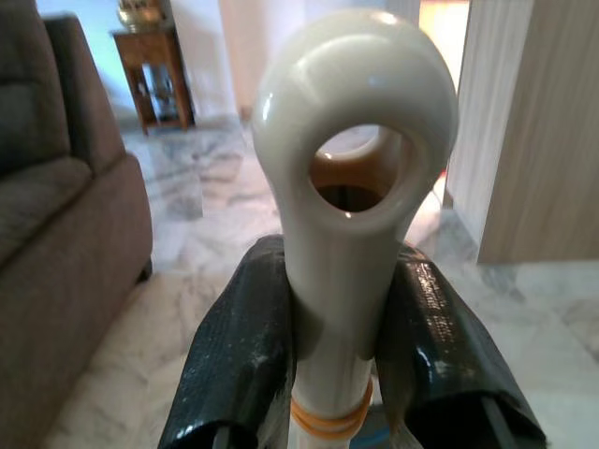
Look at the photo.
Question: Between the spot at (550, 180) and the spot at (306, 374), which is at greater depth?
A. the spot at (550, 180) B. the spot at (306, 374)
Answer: A. the spot at (550, 180)

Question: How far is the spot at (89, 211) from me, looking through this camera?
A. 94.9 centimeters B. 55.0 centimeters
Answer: A. 94.9 centimeters

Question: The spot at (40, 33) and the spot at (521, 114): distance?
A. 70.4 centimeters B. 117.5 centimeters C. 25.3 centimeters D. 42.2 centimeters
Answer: B. 117.5 centimeters

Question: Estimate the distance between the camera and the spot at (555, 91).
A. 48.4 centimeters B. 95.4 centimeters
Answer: B. 95.4 centimeters

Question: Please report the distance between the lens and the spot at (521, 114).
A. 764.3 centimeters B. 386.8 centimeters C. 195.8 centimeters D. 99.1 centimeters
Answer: D. 99.1 centimeters

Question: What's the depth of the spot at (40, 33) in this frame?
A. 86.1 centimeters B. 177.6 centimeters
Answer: A. 86.1 centimeters

